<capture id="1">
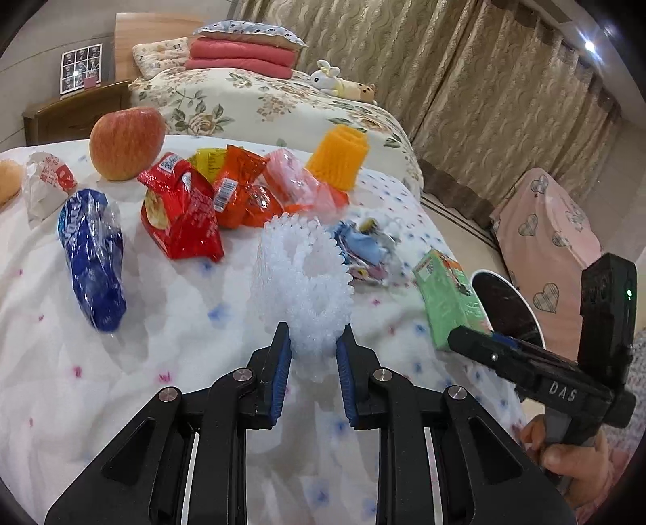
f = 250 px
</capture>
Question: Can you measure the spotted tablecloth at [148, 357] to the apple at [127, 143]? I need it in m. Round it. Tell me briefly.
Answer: About 0.20 meters apart.

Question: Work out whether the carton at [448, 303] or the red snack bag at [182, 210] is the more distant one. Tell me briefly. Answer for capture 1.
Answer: That would be the carton.

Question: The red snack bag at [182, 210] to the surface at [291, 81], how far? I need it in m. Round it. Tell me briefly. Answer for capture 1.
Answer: Somewhere around 1.20 meters.

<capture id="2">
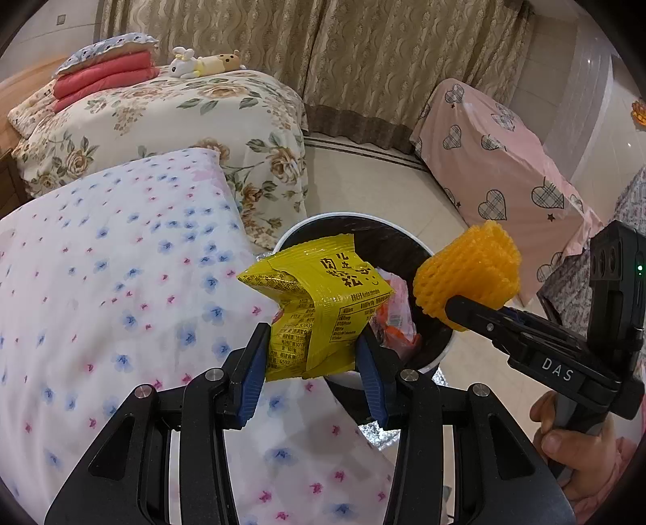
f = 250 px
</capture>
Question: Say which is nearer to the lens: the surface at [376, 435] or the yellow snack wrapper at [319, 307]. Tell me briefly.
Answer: The yellow snack wrapper at [319, 307] sits closer.

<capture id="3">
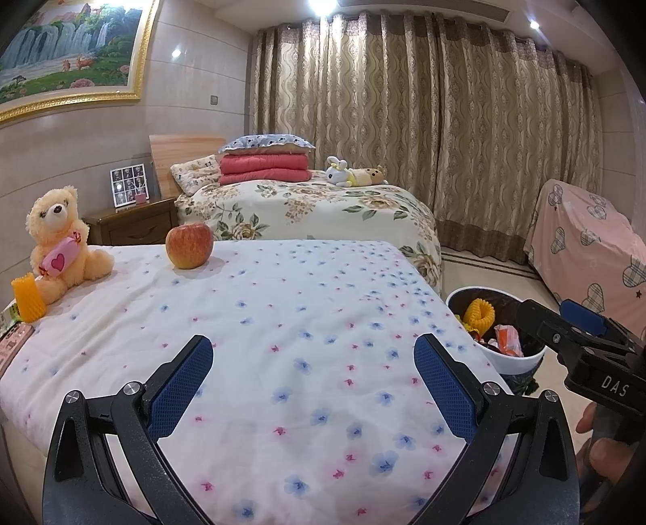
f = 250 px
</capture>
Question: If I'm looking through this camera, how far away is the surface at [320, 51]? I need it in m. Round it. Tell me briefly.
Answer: Somewhere near 1.66 meters.

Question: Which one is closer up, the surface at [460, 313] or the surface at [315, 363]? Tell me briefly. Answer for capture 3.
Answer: The surface at [315, 363] sits closer.

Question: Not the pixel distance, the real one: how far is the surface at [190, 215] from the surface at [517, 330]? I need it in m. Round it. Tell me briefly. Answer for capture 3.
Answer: Best guess: 1.53 meters.

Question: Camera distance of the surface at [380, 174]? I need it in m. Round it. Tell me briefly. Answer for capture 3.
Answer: Around 1.43 meters.

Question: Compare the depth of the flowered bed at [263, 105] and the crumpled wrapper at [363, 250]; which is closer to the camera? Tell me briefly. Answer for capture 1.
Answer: I'd say the crumpled wrapper.

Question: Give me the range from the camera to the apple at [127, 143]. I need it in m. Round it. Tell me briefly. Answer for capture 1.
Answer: About 0.17 meters.

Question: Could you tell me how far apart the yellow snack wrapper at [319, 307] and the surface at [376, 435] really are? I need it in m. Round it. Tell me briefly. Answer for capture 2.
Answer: Approximately 0.39 meters.

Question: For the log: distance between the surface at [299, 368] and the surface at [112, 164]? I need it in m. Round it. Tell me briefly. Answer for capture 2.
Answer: Somewhere around 0.99 meters.

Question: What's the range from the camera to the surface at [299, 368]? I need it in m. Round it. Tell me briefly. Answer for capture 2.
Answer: Estimated at 0.10 meters.

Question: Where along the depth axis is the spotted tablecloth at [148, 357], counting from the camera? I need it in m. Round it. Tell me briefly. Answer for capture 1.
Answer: Its depth is about 0.11 meters.

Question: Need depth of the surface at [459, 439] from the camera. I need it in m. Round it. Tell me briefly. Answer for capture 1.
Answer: The camera is 0.04 meters from the surface at [459, 439].

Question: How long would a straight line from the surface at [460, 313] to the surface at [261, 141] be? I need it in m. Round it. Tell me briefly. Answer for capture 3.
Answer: Close to 1.43 meters.

